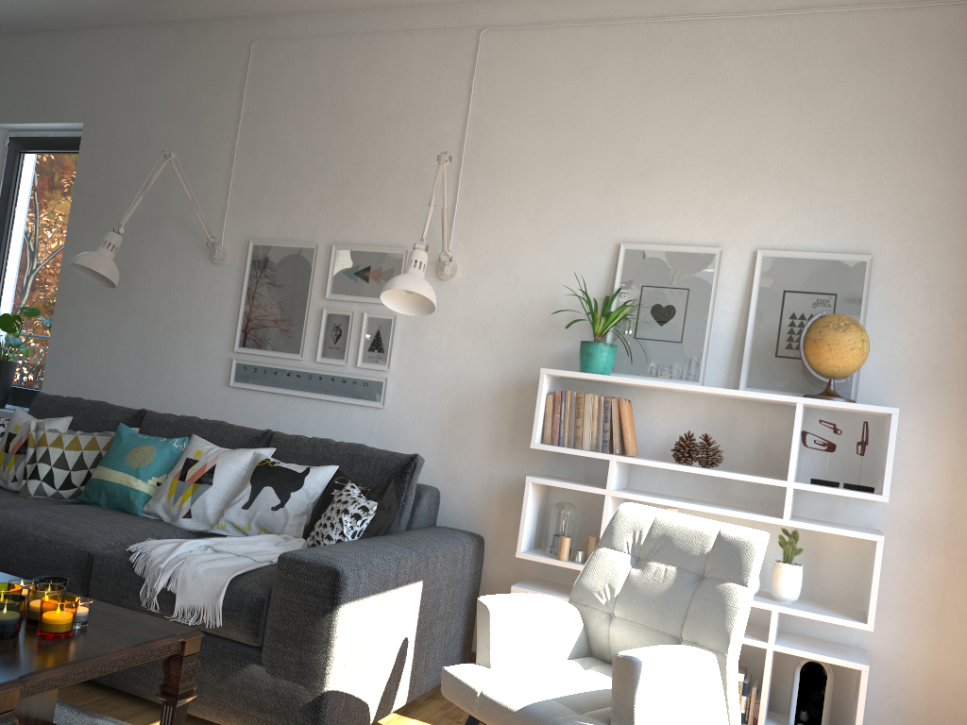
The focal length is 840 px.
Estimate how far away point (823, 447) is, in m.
2.774
